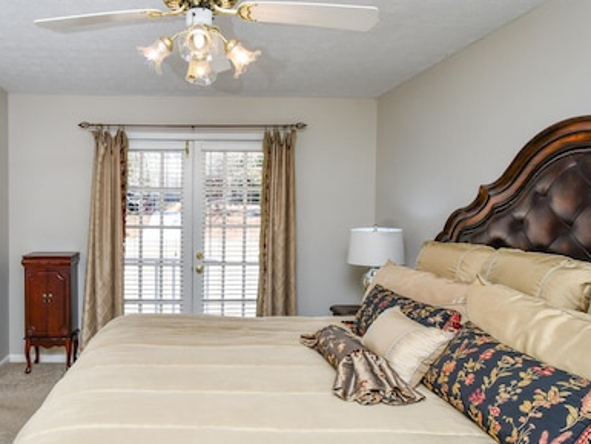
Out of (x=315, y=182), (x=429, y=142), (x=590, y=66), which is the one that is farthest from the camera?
(x=315, y=182)

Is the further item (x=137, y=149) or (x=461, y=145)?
(x=137, y=149)

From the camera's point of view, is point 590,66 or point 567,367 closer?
point 567,367

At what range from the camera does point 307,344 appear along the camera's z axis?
2259 millimetres

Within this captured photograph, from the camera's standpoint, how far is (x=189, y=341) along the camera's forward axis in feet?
7.09

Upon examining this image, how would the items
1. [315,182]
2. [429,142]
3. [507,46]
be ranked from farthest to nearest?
[315,182] → [429,142] → [507,46]

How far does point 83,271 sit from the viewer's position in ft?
12.7

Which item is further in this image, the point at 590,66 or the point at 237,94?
the point at 237,94

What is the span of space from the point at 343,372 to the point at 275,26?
1875mm

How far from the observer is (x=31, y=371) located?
357 centimetres

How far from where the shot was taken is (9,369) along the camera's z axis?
11.8 feet

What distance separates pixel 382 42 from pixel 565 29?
3.02ft

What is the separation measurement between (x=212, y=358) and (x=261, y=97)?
2808mm

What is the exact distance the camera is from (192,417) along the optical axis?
1399mm

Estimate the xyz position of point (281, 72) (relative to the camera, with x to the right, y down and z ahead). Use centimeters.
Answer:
(-12, -115, 337)

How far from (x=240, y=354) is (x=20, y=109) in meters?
3.27

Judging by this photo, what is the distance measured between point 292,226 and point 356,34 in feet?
6.20

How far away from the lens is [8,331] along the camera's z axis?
12.2ft

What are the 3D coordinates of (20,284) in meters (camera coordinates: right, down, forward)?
(-2.58, 0.60, 3.76)

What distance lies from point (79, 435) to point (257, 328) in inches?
54.2

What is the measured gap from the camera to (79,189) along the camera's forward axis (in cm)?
385

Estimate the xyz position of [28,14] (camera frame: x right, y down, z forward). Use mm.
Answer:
(-1411, -1101, 2081)

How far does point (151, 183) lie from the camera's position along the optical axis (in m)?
3.99
